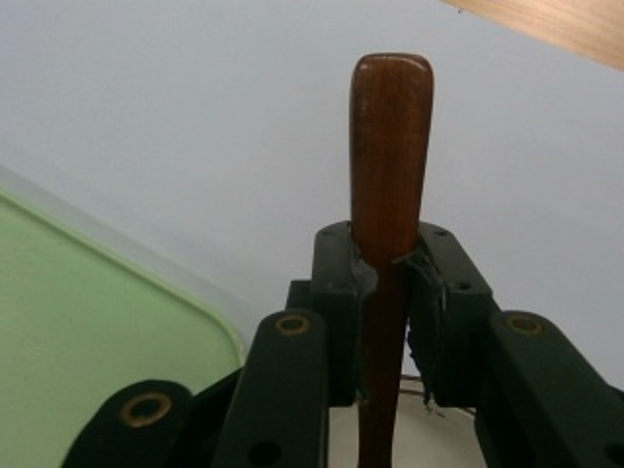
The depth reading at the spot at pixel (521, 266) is 0.212 m.
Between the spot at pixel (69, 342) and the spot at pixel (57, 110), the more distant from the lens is the spot at pixel (57, 110).
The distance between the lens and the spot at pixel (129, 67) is 0.255 m.
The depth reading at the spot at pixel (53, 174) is 0.237 m.
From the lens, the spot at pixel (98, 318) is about 0.211 m away.
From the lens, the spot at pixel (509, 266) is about 0.212 m away.
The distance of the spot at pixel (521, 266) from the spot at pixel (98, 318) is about 0.212 m.
